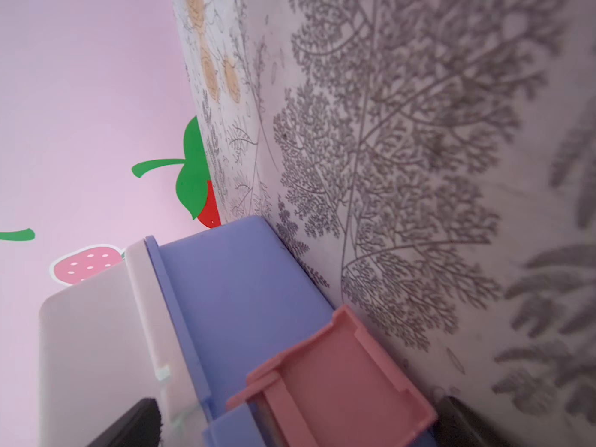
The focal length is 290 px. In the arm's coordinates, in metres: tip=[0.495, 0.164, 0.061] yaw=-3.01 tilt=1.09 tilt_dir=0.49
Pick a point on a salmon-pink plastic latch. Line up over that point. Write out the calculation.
Salmon-pink plastic latch: at (350, 412)
Spot straight below the gripper: (296, 415)
Offset right in the picture ≈ 0.008 m
Offset up in the picture ≈ -0.003 m
Picture right, in the arm's axes = (cos(yaw), sin(yaw)) = (cos(-3.01), sin(-3.01)) = (-0.991, -0.131)
Picture up, in the arm's axes = (-sin(yaw), cos(yaw)) = (0.131, -0.991)
Move = offset right * picture right + offset up * picture up = 0.008 * (-0.991, -0.131) + (-0.003) * (0.131, -0.991) = (-0.008, 0.002) m
Target = tip + move = (0.495, 0.164) + (-0.008, 0.002) = (0.487, 0.166) m
Distance to move = sqrt((-0.008)^2 + 0.002^2) = 0.008 m
Lined up before moving (within 0.02 m)? 0.008 < 0.02, so yes
